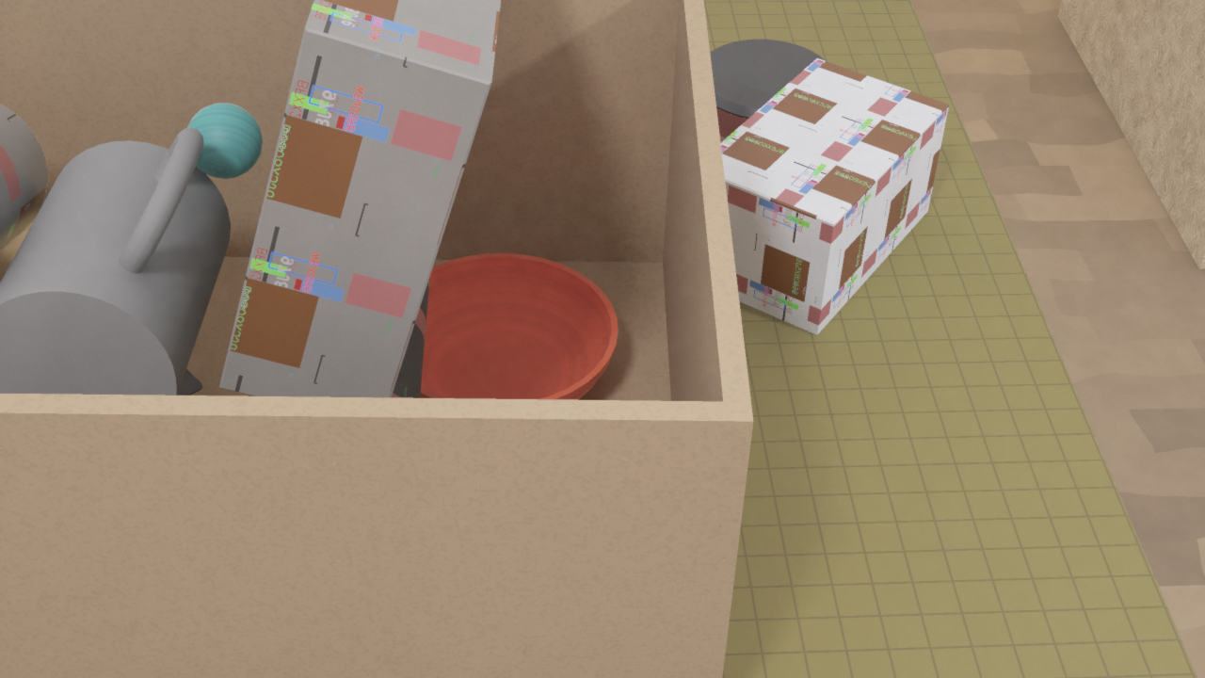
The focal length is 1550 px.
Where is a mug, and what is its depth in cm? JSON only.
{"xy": [114, 273], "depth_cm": 57.2}
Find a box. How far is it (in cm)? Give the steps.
Pixel: (360, 194)
Opposite edges: (270, 172), (448, 215)
Span in the image = √((448 − 270)² + (215 − 172)²) = 183 px
Physical span ≈ 5.9 cm
Distance = focal length × physical span / span in the image = 1550 × 5.9 / 183 = 50.0 cm
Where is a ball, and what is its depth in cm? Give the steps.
Pixel: (227, 140)
Opposite edges: (218, 104), (235, 177)
Span in the image = √((235 − 218)² + (177 − 104)²) = 75 px
Physical span ≈ 3.1 cm
Distance = focal length × physical span / span in the image = 1550 × 3.1 / 75 = 64.1 cm
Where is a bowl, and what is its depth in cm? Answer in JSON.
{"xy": [514, 330], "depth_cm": 75.5}
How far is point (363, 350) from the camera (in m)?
0.546
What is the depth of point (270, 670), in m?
0.558
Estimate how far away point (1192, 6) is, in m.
1.818
